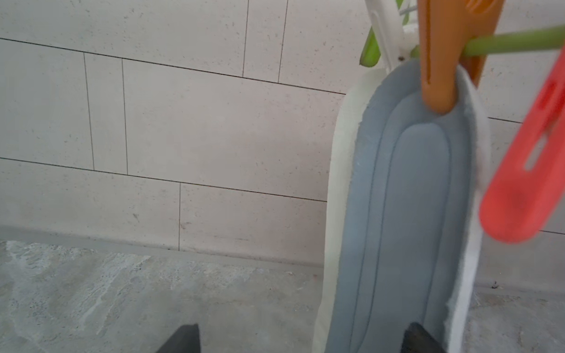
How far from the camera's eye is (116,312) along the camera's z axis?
0.955 ft

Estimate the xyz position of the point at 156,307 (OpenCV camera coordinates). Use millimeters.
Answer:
(-115, 112, 300)

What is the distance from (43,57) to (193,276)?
25.6cm

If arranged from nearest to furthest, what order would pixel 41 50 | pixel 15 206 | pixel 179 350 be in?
pixel 179 350 < pixel 41 50 < pixel 15 206

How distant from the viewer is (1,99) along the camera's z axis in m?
0.334

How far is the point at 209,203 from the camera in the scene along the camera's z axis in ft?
1.223

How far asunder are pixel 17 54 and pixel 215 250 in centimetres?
28.0

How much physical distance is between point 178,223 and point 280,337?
179 millimetres

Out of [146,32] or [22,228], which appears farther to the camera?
[22,228]

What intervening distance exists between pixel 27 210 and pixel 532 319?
59.2 cm

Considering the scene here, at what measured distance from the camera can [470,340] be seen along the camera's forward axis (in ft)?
0.988

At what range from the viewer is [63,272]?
32.6 centimetres

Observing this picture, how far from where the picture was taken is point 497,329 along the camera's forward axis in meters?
0.317

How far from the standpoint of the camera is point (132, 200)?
37.4 cm

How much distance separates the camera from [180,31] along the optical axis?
303 mm

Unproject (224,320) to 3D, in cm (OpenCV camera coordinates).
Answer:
(-5.2, 12.2, 29.3)

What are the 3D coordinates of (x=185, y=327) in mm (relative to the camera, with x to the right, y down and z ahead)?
(-28, 42, 96)

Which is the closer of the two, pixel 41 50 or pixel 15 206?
pixel 41 50

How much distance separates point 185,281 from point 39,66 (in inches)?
9.88

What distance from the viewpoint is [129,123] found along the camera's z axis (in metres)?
0.340

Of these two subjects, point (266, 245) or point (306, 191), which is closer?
point (306, 191)

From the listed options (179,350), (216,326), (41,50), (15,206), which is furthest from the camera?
(15,206)

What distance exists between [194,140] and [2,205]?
0.794ft
